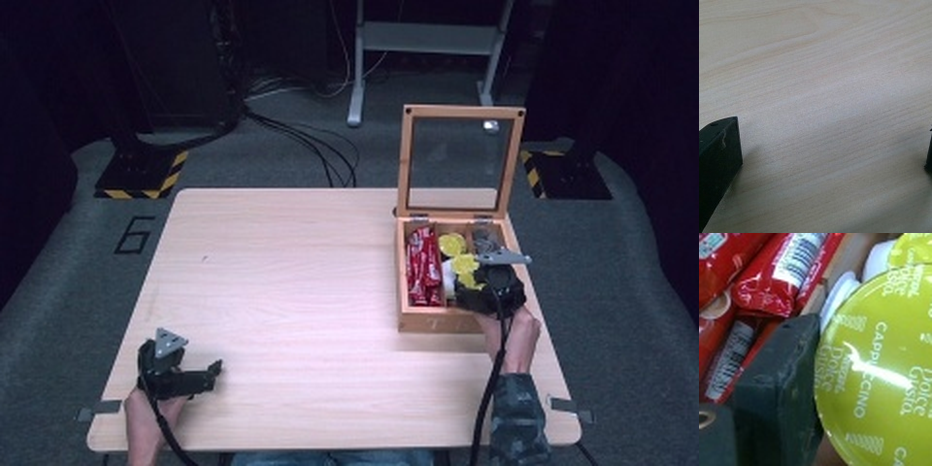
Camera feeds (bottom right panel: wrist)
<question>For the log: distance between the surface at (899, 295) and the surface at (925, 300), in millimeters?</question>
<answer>about 6 mm</answer>
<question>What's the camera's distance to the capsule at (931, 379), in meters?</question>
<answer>about 0.079 m</answer>
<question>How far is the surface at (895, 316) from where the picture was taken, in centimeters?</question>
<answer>about 8.2 cm</answer>
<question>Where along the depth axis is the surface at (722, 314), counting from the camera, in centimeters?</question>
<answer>about 16.0 cm</answer>
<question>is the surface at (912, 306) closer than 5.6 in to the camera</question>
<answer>yes</answer>
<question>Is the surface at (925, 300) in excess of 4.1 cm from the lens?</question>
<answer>yes</answer>
